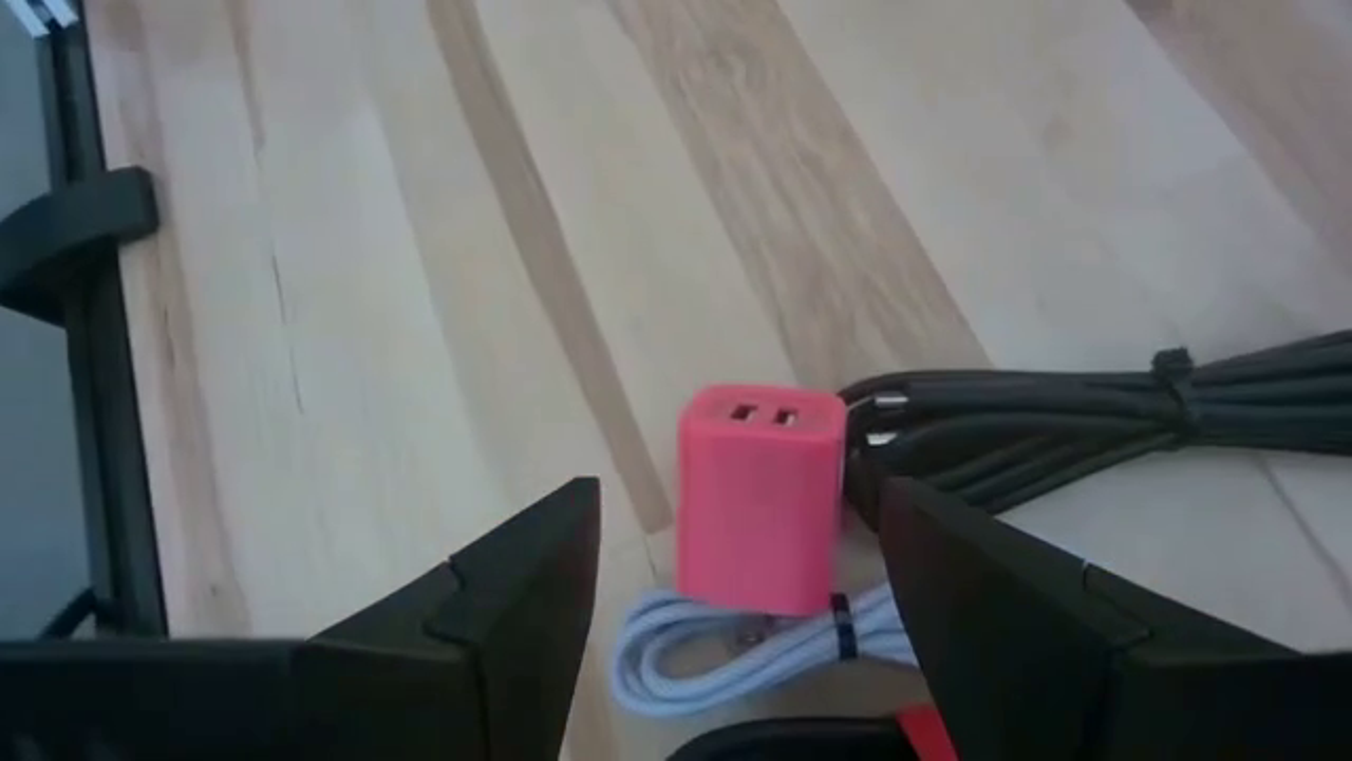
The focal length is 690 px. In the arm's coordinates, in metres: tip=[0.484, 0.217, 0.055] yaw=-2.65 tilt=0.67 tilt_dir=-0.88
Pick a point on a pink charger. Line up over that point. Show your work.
Pink charger: pixel (761, 497)
Spot straight below the gripper: (754, 518)
Error right in the picture ≈ 0.001 m
Error up in the picture ≈ 0.004 m
Picture right, in the arm's axes = (cos(yaw), sin(yaw)) = (cos(-2.65), sin(-2.65)) = (-0.882, -0.472)
Picture up, in the arm's axes = (-sin(yaw), cos(yaw)) = (0.472, -0.882)
Move = error right × picture right + error up × picture up = 0.001 × (-0.882, -0.472) + 0.004 × (0.472, -0.882) = (0.001, -0.004) m
Goal = tip + move = (0.484, 0.217) + (0.001, -0.004) = (0.485, 0.213) m
Length of the move = √(0.001² + (-0.004)²) = 0.004 m
Lined up to begin with (within 0.02 m)? 0.004 < 0.02, so yes
